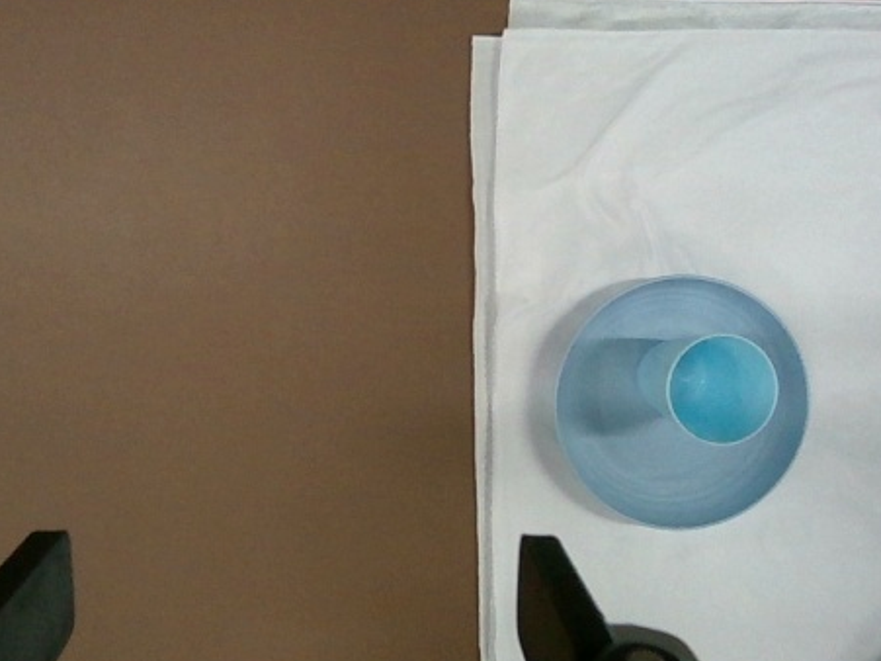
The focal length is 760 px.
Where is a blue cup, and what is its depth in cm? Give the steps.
Position in the image: (721, 390)
Opposite edges: (639, 389), (778, 389)
Size in pixels = 778 − 639 = 139 px
True size ≈ 9.5 cm
Distance = focal length × true size ÷ size in pixels = 760 × 9.5 ÷ 139 = 51.9 cm
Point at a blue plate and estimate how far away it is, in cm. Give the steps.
Position in the image: (628, 460)
Opposite edges: (555, 402), (807, 402)
Size in pixels = 807 − 555 = 252 px
True size ≈ 19.8 cm
Distance = focal length × true size ÷ size in pixels = 760 × 19.8 ÷ 252 = 59.7 cm
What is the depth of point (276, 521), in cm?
61.5
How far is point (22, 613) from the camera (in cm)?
12.9
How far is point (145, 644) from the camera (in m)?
0.620
